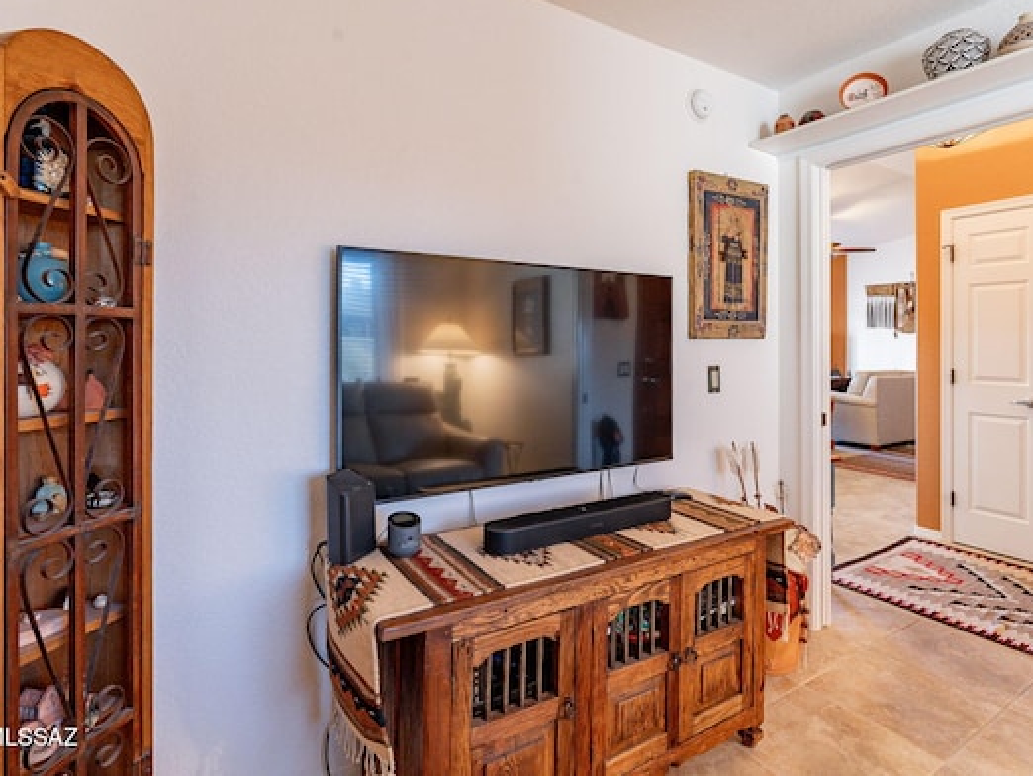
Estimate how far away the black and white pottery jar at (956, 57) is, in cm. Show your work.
Opposite edges: (920, 62), (991, 40)
True size ≈ 25.4 cm
Apparent size = √((991 - 920)² + (62 - 40)²) = 74 px
Focal length ≈ 560 px
Distance from the camera = focal length · true size / apparent size = 560 · 25.4 / 74 = 192.2 cm
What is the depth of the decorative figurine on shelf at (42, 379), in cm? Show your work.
Opposite edges: (36, 344), (36, 416)
True size ≈ 13.4 cm
Apparent size = 416 - 344 = 72 px
Distance from the camera = focal length · true size / apparent size = 560 · 13.4 / 72 = 104.2 cm
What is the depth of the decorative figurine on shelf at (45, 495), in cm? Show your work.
Opposite edges: (41, 476), (41, 519)
True size ≈ 8.0 cm
Apparent size = 519 - 476 = 43 px
Distance from the camera = focal length · true size / apparent size = 560 · 8.0 / 43 = 104.2 cm
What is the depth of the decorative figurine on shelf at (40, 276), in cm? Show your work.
Opposite edges: (43, 241), (43, 303)
True size ≈ 11.4 cm
Apparent size = 303 - 241 = 62 px
Distance from the camera = focal length · true size / apparent size = 560 · 11.4 / 62 = 103.0 cm
